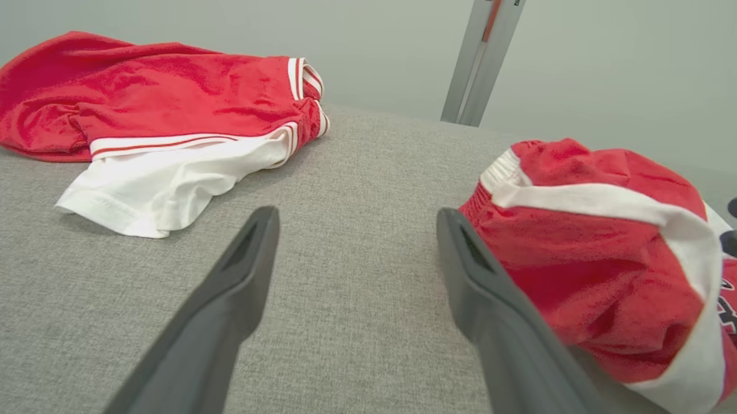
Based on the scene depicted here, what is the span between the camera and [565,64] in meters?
0.704

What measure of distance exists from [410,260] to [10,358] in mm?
212

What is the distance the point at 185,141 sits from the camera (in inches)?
11.15

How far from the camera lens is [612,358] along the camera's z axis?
184 mm

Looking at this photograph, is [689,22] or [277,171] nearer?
[277,171]

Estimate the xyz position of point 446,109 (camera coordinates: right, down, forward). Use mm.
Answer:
(152, -190, 768)

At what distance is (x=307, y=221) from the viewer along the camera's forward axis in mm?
263

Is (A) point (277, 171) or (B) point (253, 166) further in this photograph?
(A) point (277, 171)

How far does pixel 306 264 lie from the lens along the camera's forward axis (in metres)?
0.234

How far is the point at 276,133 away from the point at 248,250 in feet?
0.675

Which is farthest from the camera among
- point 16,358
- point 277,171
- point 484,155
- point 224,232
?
point 484,155

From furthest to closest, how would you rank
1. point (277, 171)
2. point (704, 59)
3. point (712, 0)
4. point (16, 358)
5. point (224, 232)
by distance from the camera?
point (704, 59) > point (712, 0) > point (277, 171) > point (224, 232) > point (16, 358)

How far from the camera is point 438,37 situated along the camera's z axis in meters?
0.689

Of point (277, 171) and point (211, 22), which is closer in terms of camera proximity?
point (277, 171)

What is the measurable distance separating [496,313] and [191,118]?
0.305 m

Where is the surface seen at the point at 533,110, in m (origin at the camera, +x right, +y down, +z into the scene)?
(0.312, -0.184, 0.755)

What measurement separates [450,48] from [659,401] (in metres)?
0.637

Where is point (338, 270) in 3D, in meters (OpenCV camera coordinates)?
(-0.018, 0.038, 0.235)

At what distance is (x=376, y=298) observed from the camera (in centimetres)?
22.4

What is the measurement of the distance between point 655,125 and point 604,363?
30.04 inches

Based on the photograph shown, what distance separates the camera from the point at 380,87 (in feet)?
2.432

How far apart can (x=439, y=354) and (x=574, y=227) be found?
0.093m

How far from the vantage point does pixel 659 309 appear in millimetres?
158
